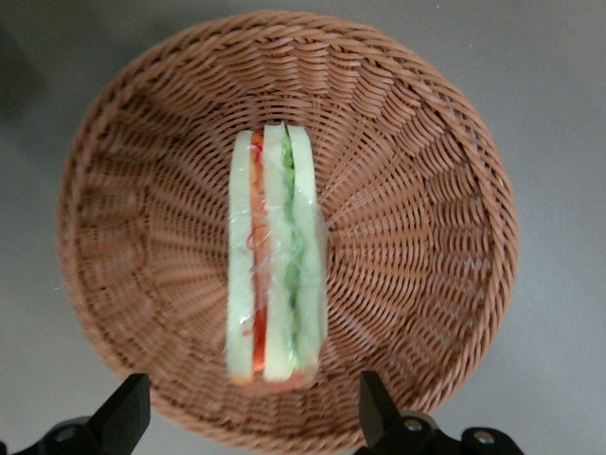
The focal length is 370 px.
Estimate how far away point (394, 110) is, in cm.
22.3
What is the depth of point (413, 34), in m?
0.243
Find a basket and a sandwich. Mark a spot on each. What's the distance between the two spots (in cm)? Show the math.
Basket: pixel (426, 238), depth ≈ 25.5 cm
Sandwich: pixel (275, 256), depth ≈ 21.2 cm
Difference in the image plane ≈ 10.2 cm
Depth difference = 25.5 − 21.2 = 4.3 cm
Distance = √(difference in the image plane² + depth difference²) = √(10.2² + 4.3²) = 11.1 cm
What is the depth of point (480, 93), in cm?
24.9
